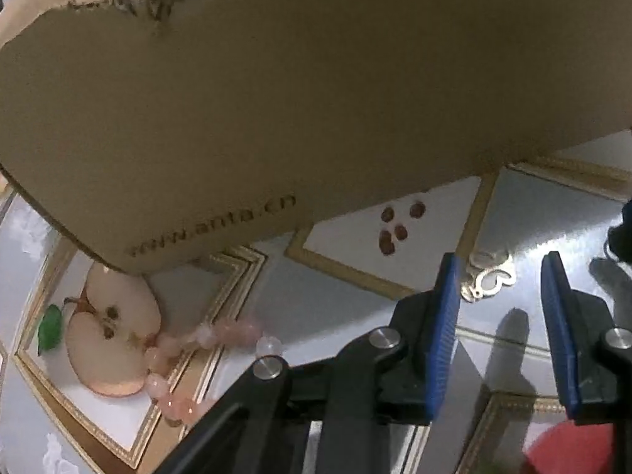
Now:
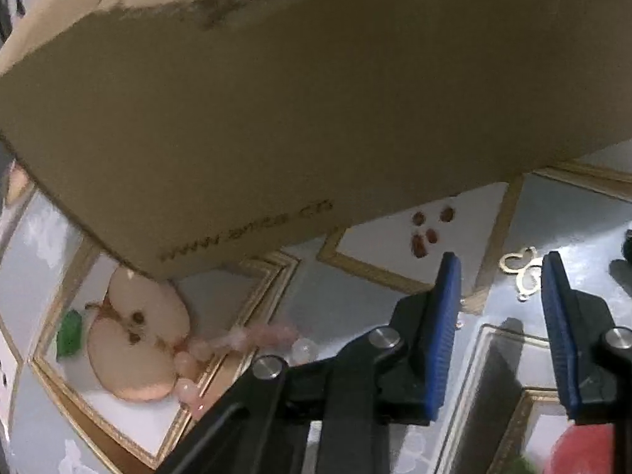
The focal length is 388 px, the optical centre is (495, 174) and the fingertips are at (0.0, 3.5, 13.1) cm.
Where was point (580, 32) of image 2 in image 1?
[552, 19]
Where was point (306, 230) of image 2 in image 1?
[275, 225]
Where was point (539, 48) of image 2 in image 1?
[507, 36]
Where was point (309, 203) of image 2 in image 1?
[274, 198]
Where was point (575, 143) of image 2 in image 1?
[554, 137]
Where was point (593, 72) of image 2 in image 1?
[569, 62]
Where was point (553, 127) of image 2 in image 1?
[528, 120]
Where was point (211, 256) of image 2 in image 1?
[181, 251]
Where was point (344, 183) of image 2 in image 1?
[311, 177]
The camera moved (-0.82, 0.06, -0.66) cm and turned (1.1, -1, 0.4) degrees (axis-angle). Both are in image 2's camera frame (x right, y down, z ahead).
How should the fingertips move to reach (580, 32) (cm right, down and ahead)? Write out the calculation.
In image 1: (552, 19)
Lens distortion: small
With the camera's turn undone = (552, 19) rotated by (-1.1, 1, -0.4) degrees = (557, 27)
Disparity in x = 557 - 580 = -23 px
Pixels from centre = 557 - 495 = 62 px
Depth = (focal length × move right - pixels from centre × move ahead) / disparity = (388 × (-0.82) - 62 × (-0.66)) / (-23) = (-318.16 - (-40.92)) / (-23) = -277.24 / (-23) = 12.1 cm
Right of the camera ≈ 2.8 cm
Down from the camera ≈ -4.7 cm
From the fingertips = (right, down, depth) - fingertips = (2.8, -4.7, 12.1) - (0.0, 3.5, 13.1) = (2.8, -8.2, -1.0) cm
Between the fingers? no
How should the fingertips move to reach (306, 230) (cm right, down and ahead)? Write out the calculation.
In image 1: (275, 225)
Lens distortion: too large to triangulate
Depth by eye ≈ 13.6 cm
Right of the camera ≈ -7.3 cm
Down from the camera ≈ 2.1 cm
From the fingertips = (right, down, depth) - fingertips = (-7.3, 2.1, 13.6) - (0.0, 3.5, 13.1) = (-7.3, -1.4, 0.5) cm
Between the fingers? no
